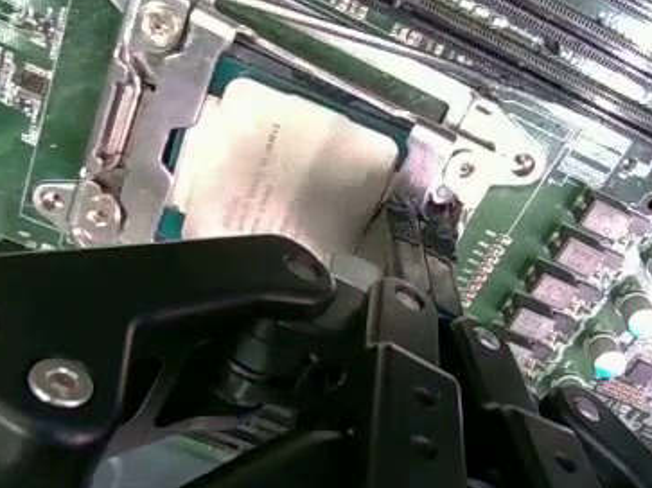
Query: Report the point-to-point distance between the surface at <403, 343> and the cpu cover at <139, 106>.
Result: 8.4 cm
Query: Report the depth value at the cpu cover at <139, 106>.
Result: 15.5 cm
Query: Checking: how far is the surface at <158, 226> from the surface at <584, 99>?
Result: 9.7 cm
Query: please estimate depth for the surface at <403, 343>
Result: 10.5 cm
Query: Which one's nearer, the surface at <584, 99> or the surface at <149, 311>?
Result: the surface at <149, 311>
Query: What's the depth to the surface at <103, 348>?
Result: 7.8 cm
